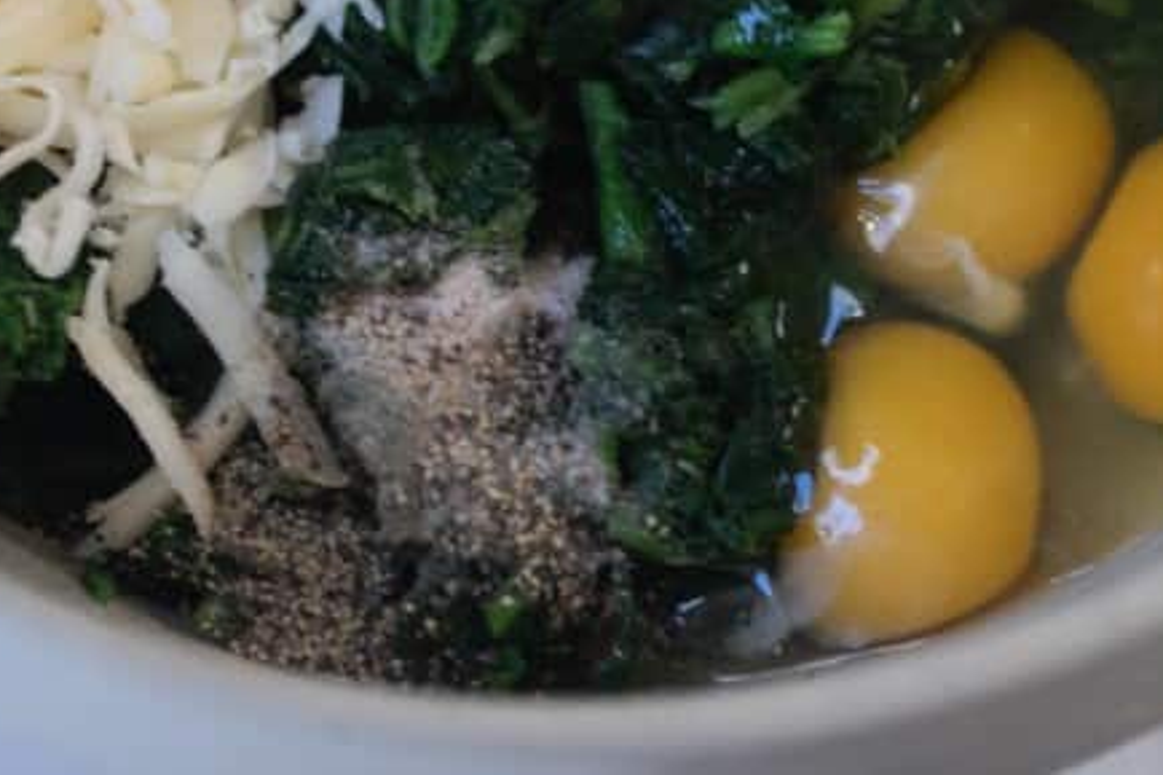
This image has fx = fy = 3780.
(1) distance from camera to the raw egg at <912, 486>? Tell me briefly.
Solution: 16.0 inches, roughly.
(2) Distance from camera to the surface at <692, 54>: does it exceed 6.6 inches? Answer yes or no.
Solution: yes
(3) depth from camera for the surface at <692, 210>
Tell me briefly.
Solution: Estimated at 16.3 inches.
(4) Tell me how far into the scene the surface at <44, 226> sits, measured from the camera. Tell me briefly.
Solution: Depth: 15.4 inches.
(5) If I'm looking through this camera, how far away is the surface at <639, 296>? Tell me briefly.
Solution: Roughly 16.0 inches.
